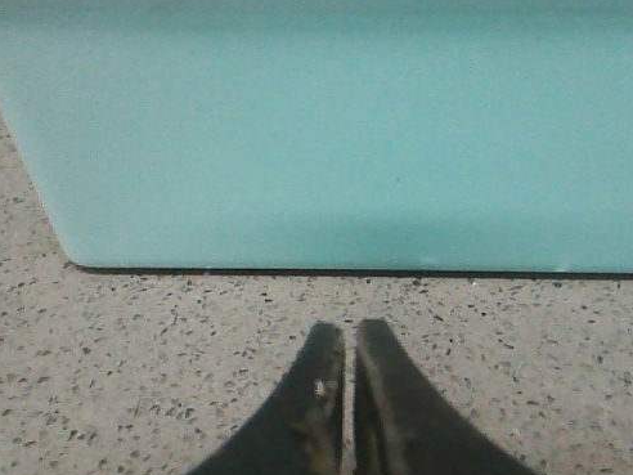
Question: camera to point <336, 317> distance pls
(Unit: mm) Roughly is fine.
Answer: Looks like 194 mm.

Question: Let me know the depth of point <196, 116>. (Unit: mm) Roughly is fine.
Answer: Depth: 170 mm.

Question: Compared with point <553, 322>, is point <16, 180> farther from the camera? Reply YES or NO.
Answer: YES

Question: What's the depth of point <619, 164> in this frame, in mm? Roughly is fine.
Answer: The camera is 172 mm from point <619, 164>.

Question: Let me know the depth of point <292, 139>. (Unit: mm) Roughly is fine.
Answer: I'd estimate 173 mm.

